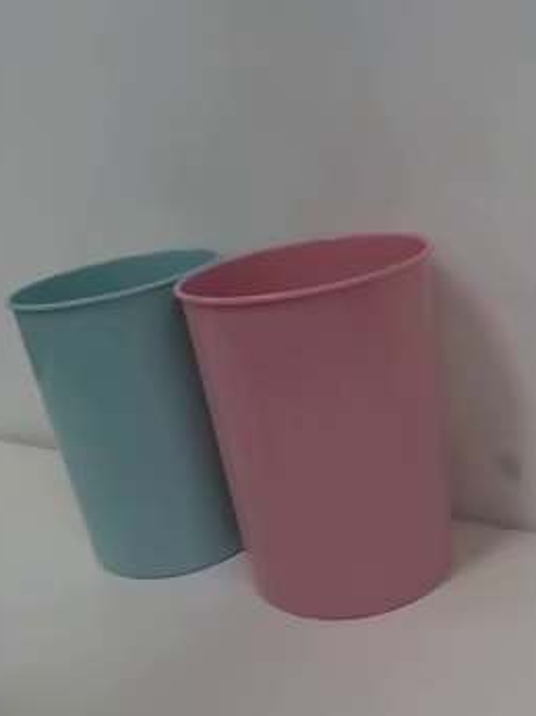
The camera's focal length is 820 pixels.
Prompt: How far back from the lens is point column 474, row 524 in cm?
Response: About 61.2 centimetres.

Prompt: How far back from the lens is point column 505, row 652 in cm?
Response: About 46.0 centimetres.

Prompt: How far back from the lens is point column 90, row 32 in cm?
Response: About 69.0 centimetres.

Prompt: How far back from the lens is point column 236, row 85 in cm?
Response: About 62.1 centimetres.

Prompt: How far back from the lens is point column 390, row 458 in cm?
Response: About 49.7 centimetres.

Prompt: How far back from the lens is point column 236, row 30 in cm?
Response: About 60.5 centimetres.

Prompt: So how far away from us is point column 34, row 404 in this picture in cm?
Response: About 94.8 centimetres.

